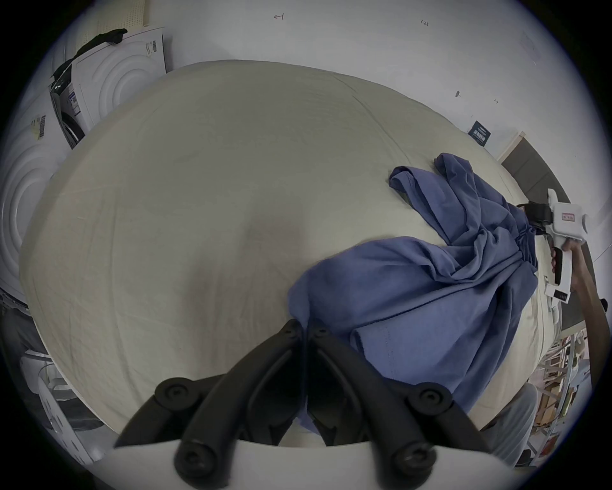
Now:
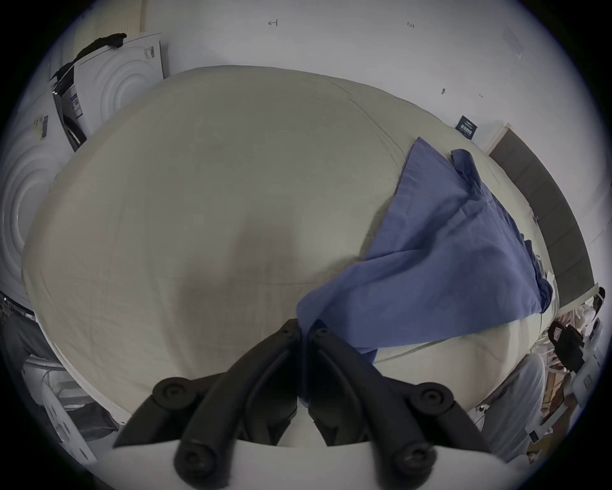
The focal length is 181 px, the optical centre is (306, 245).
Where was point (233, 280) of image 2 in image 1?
[176, 325]
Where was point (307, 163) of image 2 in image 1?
[279, 177]
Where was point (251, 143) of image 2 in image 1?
[221, 152]
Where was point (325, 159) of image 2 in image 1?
[303, 170]
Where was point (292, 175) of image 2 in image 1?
[256, 195]
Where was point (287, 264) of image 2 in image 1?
[231, 315]
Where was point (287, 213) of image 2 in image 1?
[240, 247]
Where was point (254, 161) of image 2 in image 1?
[217, 176]
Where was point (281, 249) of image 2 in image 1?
[226, 295]
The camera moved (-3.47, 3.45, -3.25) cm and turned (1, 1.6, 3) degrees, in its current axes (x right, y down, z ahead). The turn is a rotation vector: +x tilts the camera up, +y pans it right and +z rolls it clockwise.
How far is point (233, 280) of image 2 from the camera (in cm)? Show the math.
Same point in image 1: (176, 325)
Lens distortion: too large to triangulate
Depth by eye ≈ 12.3 cm
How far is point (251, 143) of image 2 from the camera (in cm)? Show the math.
Same point in image 1: (221, 152)
Lens distortion: too large to triangulate
Depth by eye ≈ 19.8 cm
